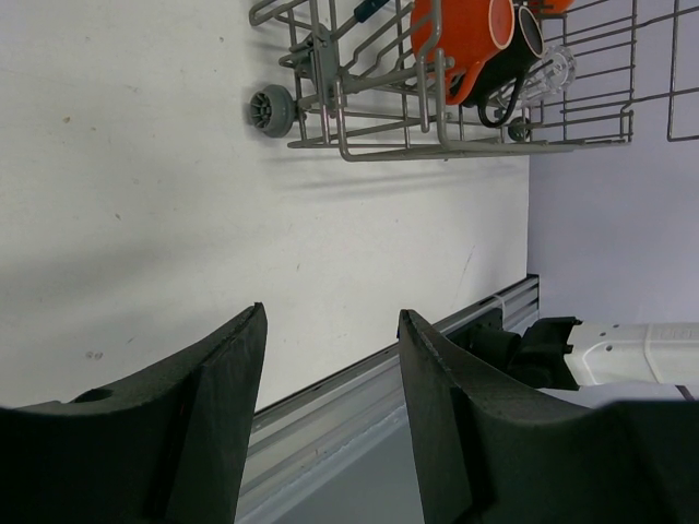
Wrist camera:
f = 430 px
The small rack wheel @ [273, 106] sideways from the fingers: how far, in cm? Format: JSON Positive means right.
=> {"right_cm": -4.7}
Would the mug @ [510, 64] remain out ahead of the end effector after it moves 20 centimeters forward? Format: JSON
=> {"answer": true}
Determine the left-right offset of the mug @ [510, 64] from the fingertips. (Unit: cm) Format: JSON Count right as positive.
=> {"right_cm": 15.1}
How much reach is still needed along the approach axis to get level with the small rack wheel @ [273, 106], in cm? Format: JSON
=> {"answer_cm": 18.4}
